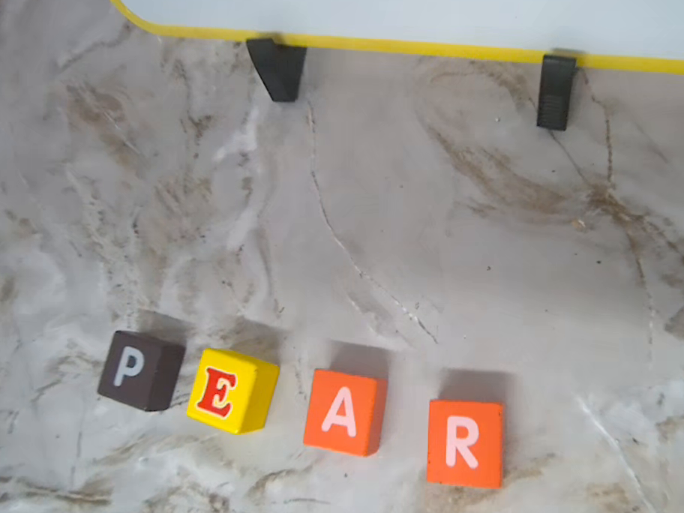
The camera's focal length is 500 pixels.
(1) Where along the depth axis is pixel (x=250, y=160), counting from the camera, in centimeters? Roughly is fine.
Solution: 27 cm
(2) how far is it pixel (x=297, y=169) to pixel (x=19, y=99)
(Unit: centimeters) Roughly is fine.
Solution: 19 cm
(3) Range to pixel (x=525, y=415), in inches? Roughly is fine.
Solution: 8 in
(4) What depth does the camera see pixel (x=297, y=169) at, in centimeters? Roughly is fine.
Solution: 26 cm
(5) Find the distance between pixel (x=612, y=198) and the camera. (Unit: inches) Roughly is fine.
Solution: 8 in
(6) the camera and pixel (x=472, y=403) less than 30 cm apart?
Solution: Yep
